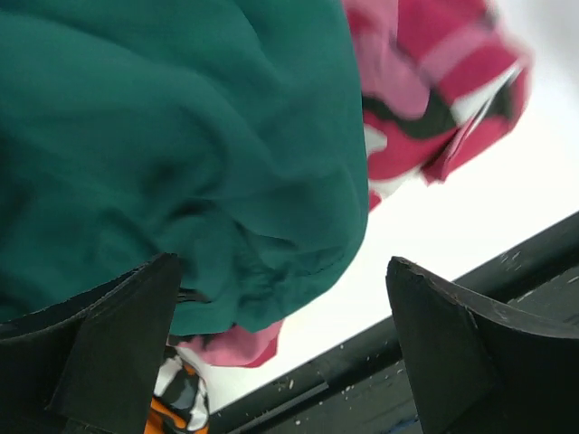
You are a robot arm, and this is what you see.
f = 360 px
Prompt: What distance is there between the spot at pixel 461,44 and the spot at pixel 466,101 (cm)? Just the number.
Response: 2.9

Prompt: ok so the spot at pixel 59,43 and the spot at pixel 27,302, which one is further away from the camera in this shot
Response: spot at pixel 27,302

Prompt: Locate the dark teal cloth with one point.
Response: 163,136

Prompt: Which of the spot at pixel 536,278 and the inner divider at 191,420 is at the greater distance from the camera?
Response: not in view

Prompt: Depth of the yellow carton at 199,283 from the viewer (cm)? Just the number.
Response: yellow carton not found

